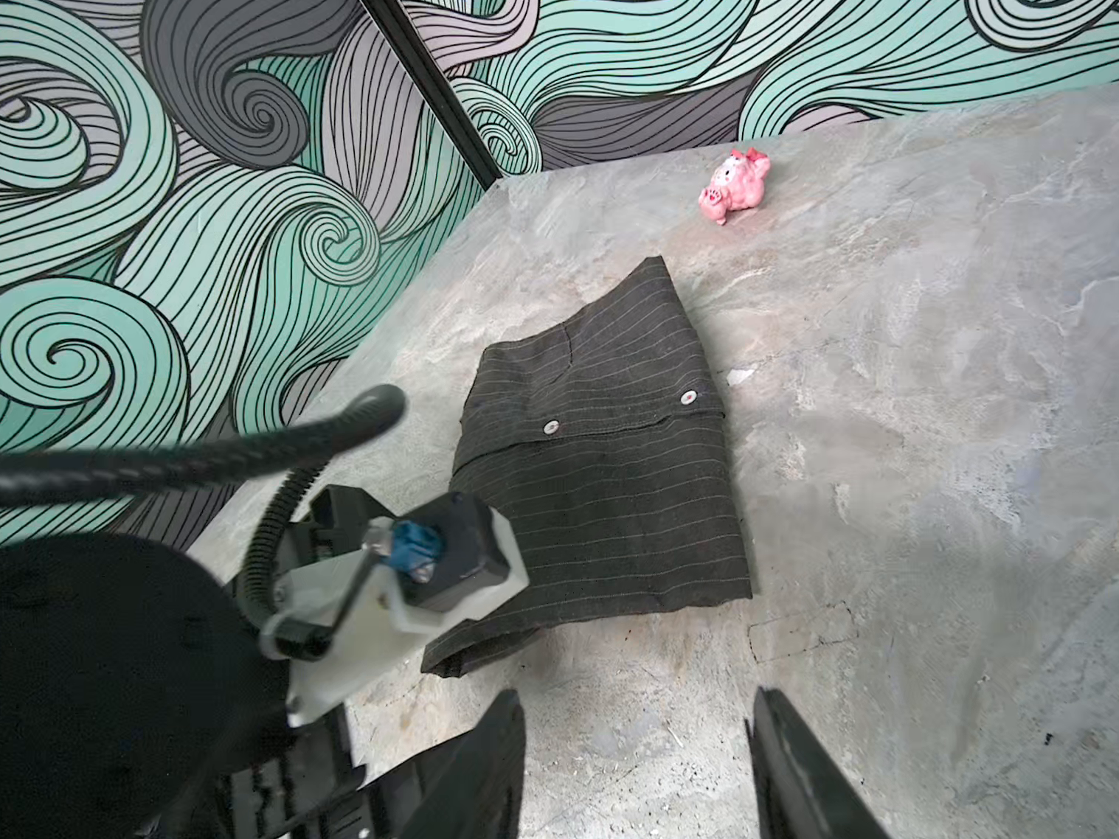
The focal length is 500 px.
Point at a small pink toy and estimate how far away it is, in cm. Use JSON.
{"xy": [735, 188], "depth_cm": 46.1}
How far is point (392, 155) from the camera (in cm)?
73.0
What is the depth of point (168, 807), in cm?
9.5
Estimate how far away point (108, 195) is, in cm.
51.8
